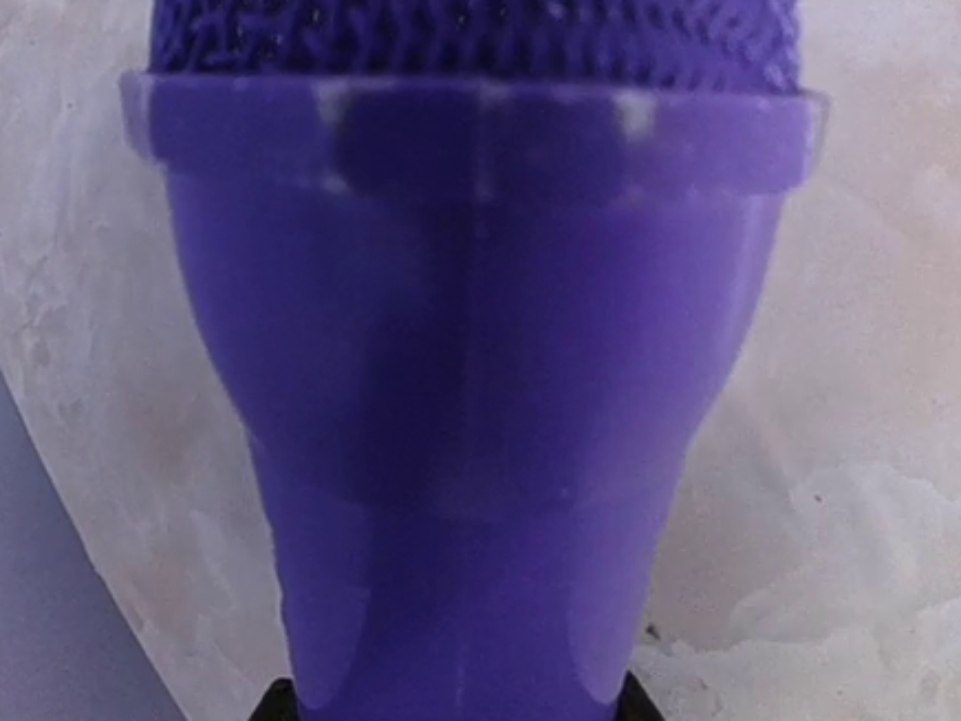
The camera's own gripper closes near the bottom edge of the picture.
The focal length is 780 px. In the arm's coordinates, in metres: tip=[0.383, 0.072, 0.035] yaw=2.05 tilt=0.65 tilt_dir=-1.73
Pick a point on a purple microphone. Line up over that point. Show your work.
Purple microphone: pixel (470, 111)
Going straight down, the gripper lands at: (450, 708)
Error right in the image ~ 0.025 m
Error up in the image ~ 0.067 m
Image right, in the arm's axes = (cos(yaw), sin(yaw)) = (cos(2.05), sin(2.05)) = (-0.461, 0.887)
Image up, in the arm's axes = (-sin(yaw), cos(yaw)) = (-0.887, -0.461)
Move = error right * image right + error up * image up = 0.025 * (-0.461, 0.887) + 0.067 * (-0.887, -0.461) = (-0.071, -0.009) m
Goal = tip + move = (0.383, 0.072) + (-0.071, -0.009) = (0.312, 0.063) m
Distance to move = sqrt((-0.071)**2 + (-0.009)**2) = 0.072 m
Lined up before moving (within 0.02 m)? 0.072 >= 0.02, so no
